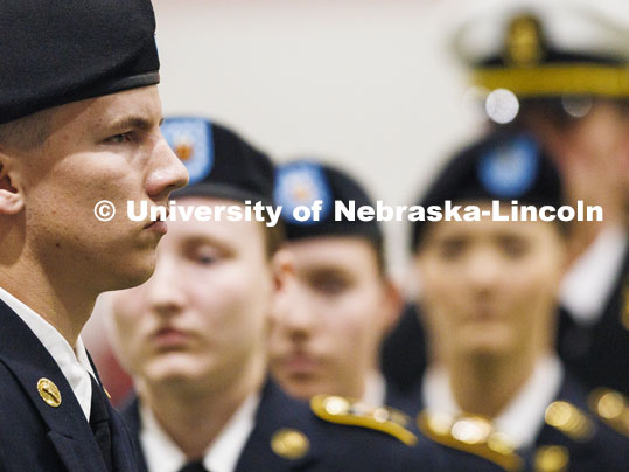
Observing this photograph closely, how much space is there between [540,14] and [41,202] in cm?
603

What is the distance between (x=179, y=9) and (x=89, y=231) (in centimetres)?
437

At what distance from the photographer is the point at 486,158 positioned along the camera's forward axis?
312 inches

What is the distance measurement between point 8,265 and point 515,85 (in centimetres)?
564

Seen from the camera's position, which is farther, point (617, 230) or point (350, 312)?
point (617, 230)

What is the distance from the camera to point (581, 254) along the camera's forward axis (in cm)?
952

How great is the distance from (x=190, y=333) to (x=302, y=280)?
67.9 inches

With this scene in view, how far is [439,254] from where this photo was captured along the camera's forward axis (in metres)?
7.71

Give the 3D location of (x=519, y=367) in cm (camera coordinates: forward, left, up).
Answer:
(774, -50, -32)

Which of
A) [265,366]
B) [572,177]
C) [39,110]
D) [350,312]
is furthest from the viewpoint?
[572,177]

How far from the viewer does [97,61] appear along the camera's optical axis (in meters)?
4.10

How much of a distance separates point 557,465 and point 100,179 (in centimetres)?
382

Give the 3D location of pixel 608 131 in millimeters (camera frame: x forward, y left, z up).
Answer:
(9520, -885, 314)

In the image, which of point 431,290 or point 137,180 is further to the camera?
point 431,290

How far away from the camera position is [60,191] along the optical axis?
13.4 ft

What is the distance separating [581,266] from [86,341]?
9.85 feet

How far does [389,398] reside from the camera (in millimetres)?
7892

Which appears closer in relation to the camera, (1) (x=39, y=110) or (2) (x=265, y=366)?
(1) (x=39, y=110)

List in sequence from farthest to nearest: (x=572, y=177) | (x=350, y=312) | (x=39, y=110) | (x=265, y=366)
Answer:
1. (x=572, y=177)
2. (x=350, y=312)
3. (x=265, y=366)
4. (x=39, y=110)

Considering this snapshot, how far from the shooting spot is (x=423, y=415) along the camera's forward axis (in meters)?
7.55

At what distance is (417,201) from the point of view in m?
8.40

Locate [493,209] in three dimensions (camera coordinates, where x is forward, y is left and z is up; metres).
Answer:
(7.75, -0.44, 0.06)

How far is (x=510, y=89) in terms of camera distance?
31.7 feet
